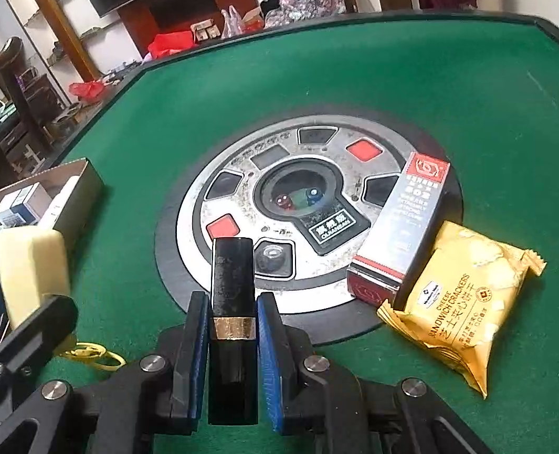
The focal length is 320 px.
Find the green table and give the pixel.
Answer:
(496, 107)

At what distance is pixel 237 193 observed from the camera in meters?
0.251

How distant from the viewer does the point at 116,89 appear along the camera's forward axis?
1.818 ft

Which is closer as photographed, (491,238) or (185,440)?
(185,440)

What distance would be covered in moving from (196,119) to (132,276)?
21.7 cm

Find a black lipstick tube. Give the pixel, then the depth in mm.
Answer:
(232,317), 115 mm

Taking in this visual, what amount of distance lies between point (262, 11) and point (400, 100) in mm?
1800

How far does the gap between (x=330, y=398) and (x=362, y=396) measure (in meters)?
0.011

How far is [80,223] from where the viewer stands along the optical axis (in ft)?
0.879

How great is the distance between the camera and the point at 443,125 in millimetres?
245

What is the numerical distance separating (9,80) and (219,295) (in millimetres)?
675

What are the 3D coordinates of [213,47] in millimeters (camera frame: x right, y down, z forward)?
(-117, -348, 547)

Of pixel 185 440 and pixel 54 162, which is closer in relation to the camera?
pixel 185 440

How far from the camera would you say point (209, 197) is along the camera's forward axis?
0.256 m

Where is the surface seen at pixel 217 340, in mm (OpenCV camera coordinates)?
(-21, 41, 110)

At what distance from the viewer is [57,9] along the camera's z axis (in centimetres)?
175.0

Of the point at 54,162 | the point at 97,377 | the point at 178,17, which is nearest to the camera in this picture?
the point at 97,377

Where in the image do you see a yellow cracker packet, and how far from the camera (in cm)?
(462, 307), 12.4 cm

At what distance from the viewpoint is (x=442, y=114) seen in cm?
25.5

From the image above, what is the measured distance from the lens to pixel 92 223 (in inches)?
11.03
